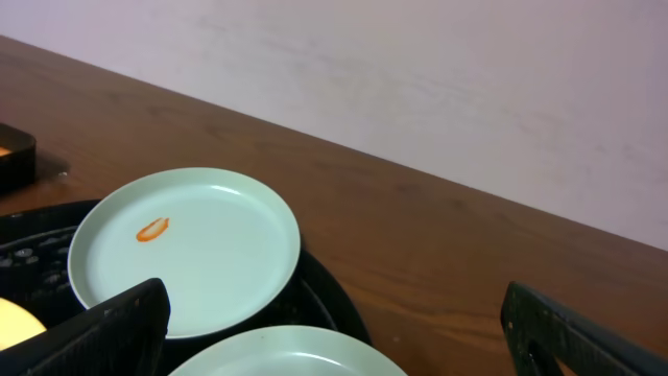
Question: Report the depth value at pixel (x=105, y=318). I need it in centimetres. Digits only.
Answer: 7.5

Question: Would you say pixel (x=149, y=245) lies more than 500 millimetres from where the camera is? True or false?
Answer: False.

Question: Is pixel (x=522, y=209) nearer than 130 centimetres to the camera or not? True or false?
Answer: True.

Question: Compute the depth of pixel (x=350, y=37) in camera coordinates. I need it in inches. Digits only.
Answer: 21.1

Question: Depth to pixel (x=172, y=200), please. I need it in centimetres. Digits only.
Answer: 33.8

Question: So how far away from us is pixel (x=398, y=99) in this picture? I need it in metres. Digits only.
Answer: 0.559

